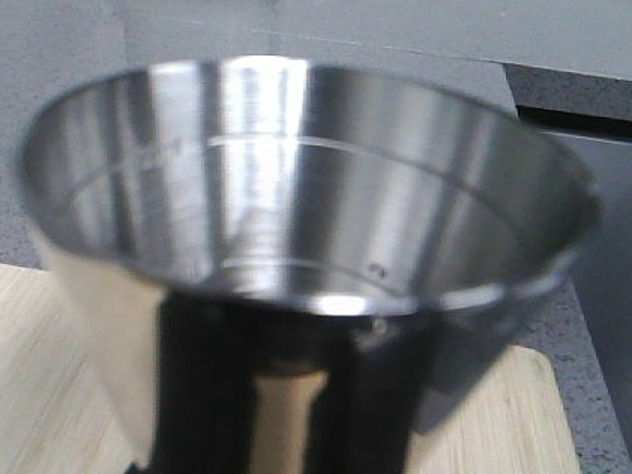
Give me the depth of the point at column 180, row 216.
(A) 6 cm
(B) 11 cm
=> (B) 11 cm
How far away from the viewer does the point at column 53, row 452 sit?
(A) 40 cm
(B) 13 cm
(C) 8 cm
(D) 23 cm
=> (D) 23 cm
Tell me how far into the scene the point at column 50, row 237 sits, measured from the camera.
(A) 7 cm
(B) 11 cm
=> (A) 7 cm
